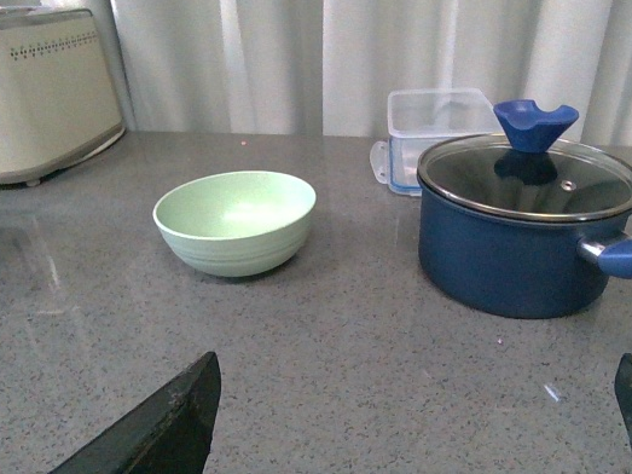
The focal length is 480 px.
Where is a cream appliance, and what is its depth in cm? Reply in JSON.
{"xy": [50, 103], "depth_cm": 60.0}
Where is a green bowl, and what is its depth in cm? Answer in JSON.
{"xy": [236, 224], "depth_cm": 47.0}
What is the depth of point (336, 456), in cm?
26.2
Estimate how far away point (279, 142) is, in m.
0.729
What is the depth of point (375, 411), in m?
0.289
